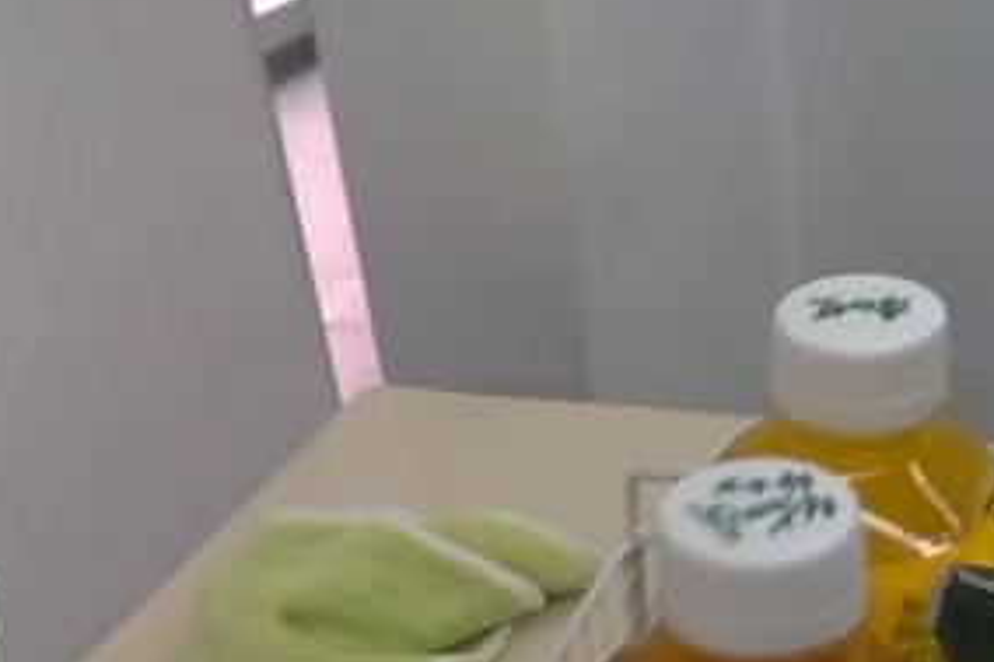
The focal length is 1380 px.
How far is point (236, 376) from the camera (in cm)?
95.1
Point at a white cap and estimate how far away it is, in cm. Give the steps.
Position in the image: (757, 537)
Edges: (656, 558), (866, 558)
Apparent span = 866 - 656 = 210 px
Real span ≈ 3.0 cm
Distance = focal length · real span / apparent span = 1380 · 3.0 / 210 = 19.7 cm
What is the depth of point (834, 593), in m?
0.20
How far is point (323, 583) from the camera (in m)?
0.59
